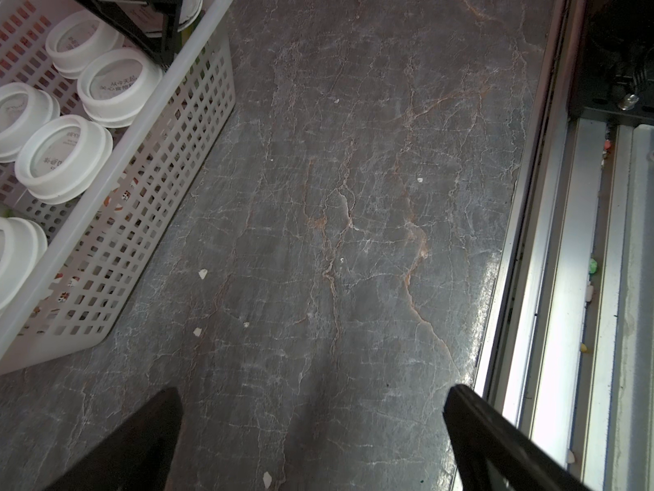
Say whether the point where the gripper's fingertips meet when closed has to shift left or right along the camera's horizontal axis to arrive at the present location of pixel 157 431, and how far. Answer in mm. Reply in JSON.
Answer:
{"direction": "left", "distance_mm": 46}

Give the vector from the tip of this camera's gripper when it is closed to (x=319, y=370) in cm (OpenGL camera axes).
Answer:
(-0.2, -4.0, -11.7)

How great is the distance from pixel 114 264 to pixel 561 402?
33.3 cm

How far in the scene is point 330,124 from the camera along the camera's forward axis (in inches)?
11.47

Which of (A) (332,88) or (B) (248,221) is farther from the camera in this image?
(A) (332,88)

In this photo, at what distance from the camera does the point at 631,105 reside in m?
0.243

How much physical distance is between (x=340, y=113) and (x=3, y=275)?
0.979 ft

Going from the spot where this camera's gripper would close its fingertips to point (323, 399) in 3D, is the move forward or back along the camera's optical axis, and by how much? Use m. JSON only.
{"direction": "forward", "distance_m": 0.110}

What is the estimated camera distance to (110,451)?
0.064 meters

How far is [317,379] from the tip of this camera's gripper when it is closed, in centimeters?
12.3

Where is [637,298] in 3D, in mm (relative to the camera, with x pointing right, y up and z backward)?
(220, -35, -207)

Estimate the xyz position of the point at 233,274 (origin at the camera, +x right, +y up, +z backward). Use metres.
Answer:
(-0.085, -0.024, -0.246)

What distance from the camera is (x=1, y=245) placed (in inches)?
7.52

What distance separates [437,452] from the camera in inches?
7.43

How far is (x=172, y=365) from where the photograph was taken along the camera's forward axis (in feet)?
0.734

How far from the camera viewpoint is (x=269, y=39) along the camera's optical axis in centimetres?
34.8

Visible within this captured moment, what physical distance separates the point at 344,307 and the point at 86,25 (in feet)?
1.201

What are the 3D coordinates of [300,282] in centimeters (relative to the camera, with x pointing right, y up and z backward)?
(-2.4, -3.0, -23.7)

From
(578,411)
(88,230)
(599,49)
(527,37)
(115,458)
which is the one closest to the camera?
(115,458)

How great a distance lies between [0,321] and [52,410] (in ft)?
0.460

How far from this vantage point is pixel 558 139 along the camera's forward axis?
26.0 cm

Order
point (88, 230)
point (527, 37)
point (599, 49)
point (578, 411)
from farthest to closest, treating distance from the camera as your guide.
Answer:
point (527, 37) > point (599, 49) > point (578, 411) > point (88, 230)

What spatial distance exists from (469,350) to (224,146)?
0.293m

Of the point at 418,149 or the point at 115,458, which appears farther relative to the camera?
the point at 418,149

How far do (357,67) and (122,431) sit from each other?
13.85 inches

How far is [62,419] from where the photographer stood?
218 millimetres

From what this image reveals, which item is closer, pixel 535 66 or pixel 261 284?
pixel 261 284
